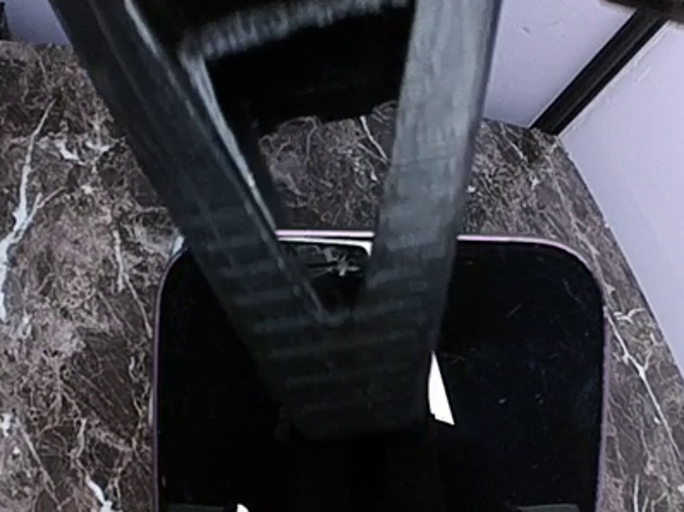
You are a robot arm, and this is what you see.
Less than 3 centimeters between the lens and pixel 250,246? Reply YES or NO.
NO
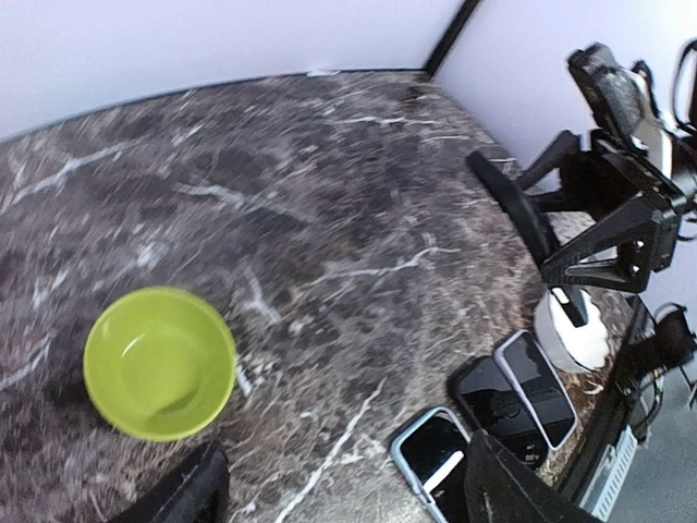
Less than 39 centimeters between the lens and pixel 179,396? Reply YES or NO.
YES
